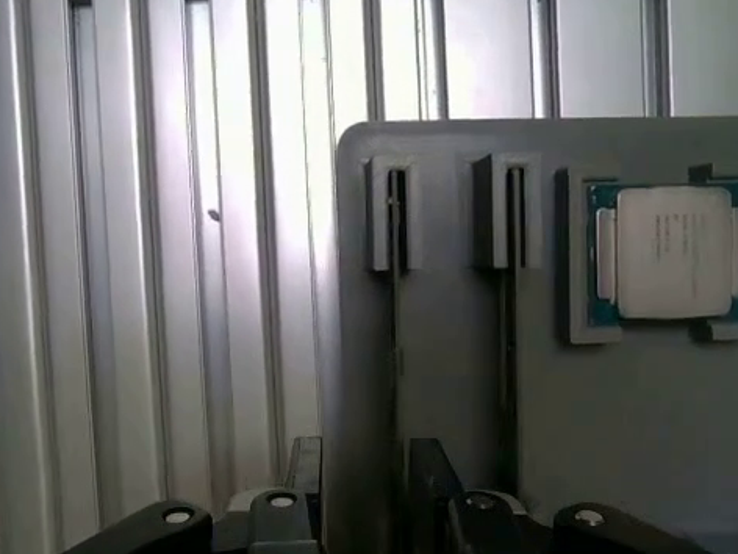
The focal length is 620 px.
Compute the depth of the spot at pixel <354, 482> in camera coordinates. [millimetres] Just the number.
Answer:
210
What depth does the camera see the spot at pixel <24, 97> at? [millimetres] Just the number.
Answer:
203
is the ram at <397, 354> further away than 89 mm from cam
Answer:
Yes.
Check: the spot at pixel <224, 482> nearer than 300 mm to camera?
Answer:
Yes.
